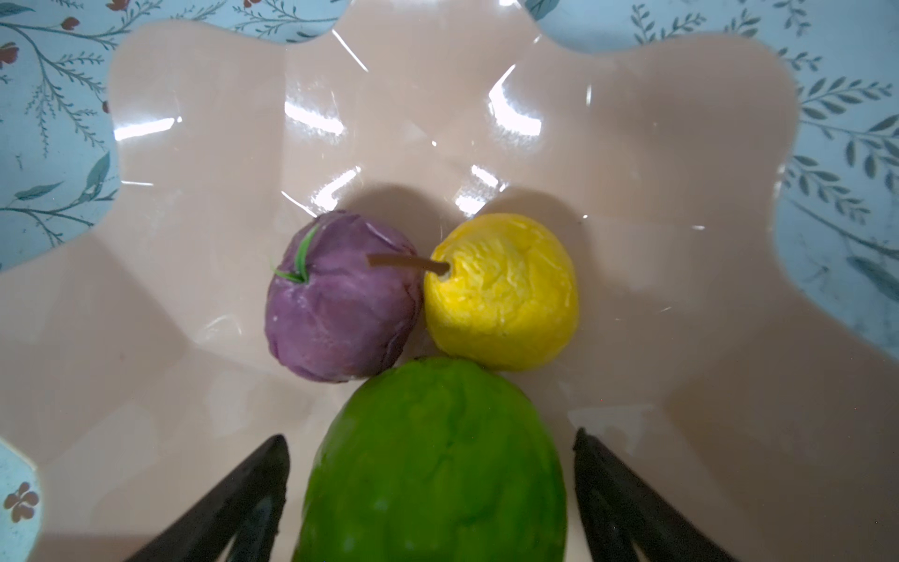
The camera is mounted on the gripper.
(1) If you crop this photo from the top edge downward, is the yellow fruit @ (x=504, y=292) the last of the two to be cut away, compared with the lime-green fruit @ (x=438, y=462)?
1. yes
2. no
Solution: 2. no
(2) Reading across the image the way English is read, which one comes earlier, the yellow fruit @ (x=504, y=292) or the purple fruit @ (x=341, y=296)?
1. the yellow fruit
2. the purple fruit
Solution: 2. the purple fruit
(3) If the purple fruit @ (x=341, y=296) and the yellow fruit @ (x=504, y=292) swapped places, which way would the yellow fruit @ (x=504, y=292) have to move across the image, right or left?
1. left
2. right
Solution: 1. left
